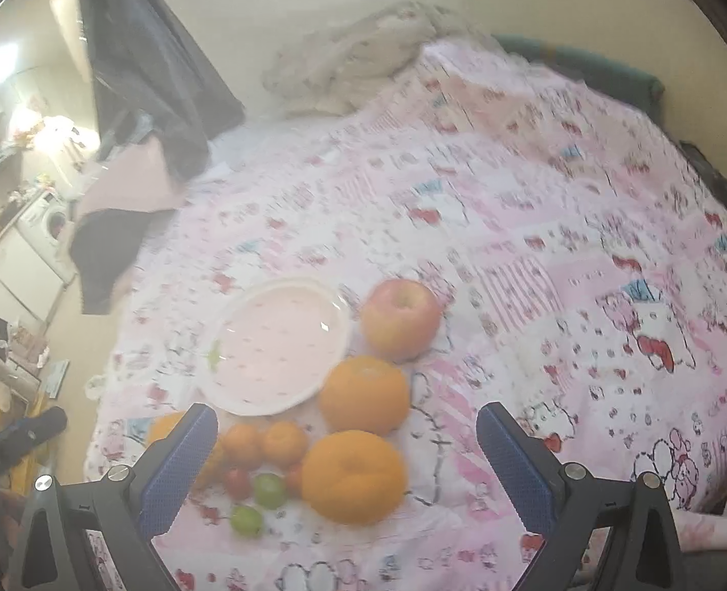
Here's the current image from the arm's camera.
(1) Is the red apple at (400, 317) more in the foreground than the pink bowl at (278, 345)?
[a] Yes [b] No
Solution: a
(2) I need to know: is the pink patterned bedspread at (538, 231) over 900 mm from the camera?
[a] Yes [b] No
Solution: b
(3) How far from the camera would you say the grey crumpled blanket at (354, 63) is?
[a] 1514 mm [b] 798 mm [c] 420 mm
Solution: b
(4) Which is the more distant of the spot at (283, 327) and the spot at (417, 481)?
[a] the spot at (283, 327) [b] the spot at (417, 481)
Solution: a
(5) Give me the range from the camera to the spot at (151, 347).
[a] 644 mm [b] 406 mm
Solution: b
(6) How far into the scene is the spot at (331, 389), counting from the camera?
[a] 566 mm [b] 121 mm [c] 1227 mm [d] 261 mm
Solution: d
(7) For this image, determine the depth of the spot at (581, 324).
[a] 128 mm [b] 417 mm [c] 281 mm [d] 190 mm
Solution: c
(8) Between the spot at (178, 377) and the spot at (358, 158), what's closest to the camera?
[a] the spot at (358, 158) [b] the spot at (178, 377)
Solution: b
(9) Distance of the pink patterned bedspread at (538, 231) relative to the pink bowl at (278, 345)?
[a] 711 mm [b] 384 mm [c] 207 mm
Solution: b
